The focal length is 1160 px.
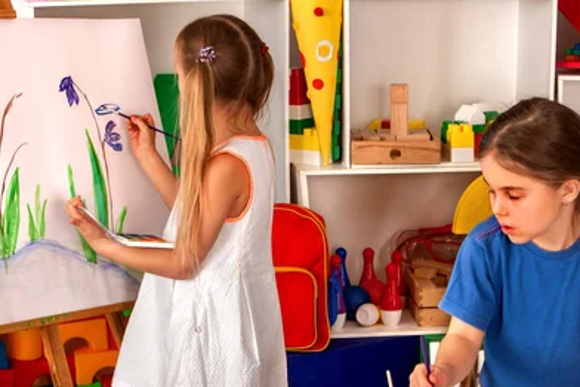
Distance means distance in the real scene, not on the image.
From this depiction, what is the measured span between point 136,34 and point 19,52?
29 cm

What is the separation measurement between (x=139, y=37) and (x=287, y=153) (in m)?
0.51

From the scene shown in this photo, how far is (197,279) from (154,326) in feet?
0.52

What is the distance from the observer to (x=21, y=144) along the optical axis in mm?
2416

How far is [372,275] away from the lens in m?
3.03

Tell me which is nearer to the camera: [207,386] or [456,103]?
[207,386]

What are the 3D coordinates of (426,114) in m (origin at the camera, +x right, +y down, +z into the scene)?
(0.37, -0.21, 3.15)

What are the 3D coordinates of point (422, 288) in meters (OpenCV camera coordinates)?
(0.33, 0.24, 2.92)

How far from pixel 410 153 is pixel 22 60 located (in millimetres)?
980

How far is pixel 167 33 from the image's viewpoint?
121 inches

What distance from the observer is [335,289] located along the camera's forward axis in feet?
9.49

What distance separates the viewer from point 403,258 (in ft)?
10.2

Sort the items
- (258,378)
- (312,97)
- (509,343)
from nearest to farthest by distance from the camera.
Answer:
(509,343), (258,378), (312,97)

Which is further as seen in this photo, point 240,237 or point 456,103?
point 456,103

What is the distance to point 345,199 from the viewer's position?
3168mm

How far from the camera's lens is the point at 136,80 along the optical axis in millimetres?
2583

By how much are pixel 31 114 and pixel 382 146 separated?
877 mm

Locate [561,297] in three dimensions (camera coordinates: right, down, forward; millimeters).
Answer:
(460, 176, 1965)

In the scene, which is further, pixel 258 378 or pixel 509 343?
pixel 258 378

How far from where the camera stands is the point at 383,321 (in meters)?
2.95

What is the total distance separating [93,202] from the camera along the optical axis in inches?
98.9

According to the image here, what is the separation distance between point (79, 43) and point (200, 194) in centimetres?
49

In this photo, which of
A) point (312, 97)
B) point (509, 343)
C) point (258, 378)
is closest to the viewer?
point (509, 343)
